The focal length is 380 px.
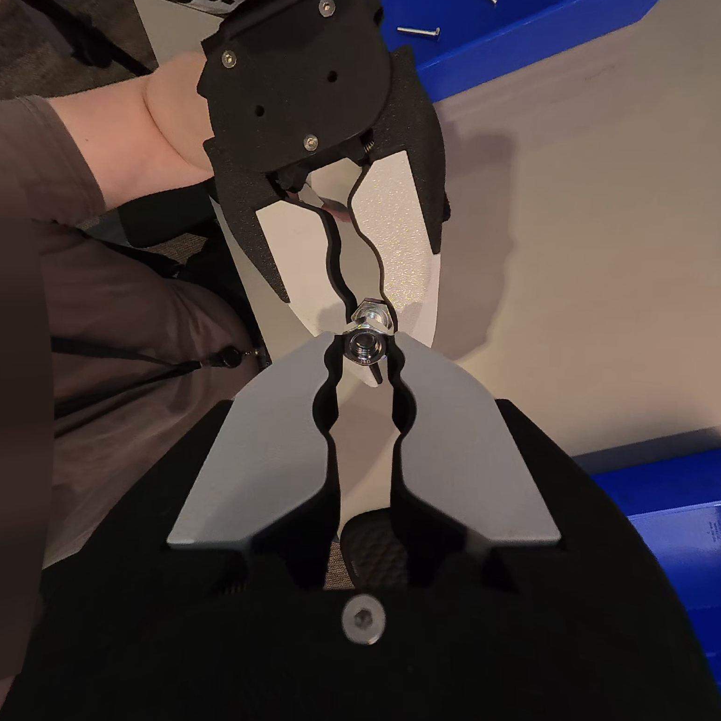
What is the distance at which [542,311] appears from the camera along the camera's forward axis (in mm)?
402

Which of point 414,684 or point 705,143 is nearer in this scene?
point 414,684

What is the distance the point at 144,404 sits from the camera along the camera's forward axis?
42.7 centimetres

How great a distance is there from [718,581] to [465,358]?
1.230ft

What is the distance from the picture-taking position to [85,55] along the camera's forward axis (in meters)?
1.138

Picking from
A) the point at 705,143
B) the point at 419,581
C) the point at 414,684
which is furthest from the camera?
the point at 419,581

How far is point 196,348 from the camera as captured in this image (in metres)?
0.501

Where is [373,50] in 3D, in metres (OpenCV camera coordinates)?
(0.004, -0.108, 0.131)

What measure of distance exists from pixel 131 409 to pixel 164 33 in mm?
431

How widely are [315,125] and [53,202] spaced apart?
34.7cm

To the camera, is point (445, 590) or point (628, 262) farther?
point (628, 262)

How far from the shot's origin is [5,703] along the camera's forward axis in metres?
0.048

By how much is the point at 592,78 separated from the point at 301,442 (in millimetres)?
457

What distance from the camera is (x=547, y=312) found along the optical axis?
40.1 cm

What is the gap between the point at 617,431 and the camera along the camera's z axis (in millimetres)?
409

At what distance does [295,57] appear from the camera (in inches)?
5.35

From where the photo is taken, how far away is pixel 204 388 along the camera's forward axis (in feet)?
1.631

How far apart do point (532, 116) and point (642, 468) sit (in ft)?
1.266

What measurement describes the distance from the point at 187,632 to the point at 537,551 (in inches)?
2.12

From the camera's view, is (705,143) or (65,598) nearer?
(65,598)

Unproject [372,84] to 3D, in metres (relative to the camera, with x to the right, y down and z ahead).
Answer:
(0.004, -0.099, 0.134)

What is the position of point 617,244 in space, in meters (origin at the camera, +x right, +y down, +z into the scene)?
(0.260, -0.117, 0.374)

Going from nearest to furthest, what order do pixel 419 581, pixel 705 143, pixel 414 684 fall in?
1. pixel 414 684
2. pixel 705 143
3. pixel 419 581
